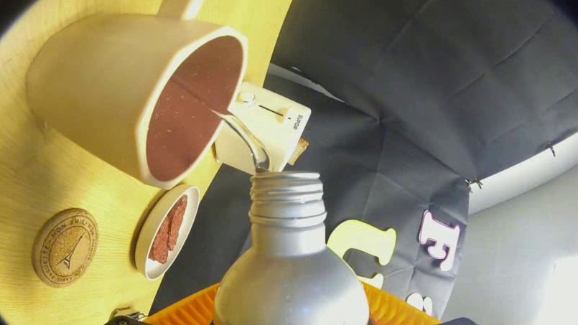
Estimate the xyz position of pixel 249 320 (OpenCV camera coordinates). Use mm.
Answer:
(-14, 62, 64)

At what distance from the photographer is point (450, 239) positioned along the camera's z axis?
100.4 cm

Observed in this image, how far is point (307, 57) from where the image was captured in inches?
36.99

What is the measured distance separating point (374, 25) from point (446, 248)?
127.0 cm

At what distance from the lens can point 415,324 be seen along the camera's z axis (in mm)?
66

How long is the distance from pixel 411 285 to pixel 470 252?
181.3 centimetres

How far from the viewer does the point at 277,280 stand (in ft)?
0.236

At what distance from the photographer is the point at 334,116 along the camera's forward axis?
40.19 inches

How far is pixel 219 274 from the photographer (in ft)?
1.939

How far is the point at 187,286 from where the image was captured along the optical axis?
1.776ft

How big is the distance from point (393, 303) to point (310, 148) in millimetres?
821

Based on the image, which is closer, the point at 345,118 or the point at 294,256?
the point at 294,256

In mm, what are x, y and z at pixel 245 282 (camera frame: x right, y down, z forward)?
(-17, 50, 75)

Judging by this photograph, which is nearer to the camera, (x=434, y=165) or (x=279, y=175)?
(x=279, y=175)

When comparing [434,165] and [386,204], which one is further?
[434,165]

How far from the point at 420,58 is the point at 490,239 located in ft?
7.129

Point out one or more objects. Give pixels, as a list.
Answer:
- wooden tabletop (8,172)
- thin clear stream (247,136)

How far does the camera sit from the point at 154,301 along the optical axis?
0.477 metres
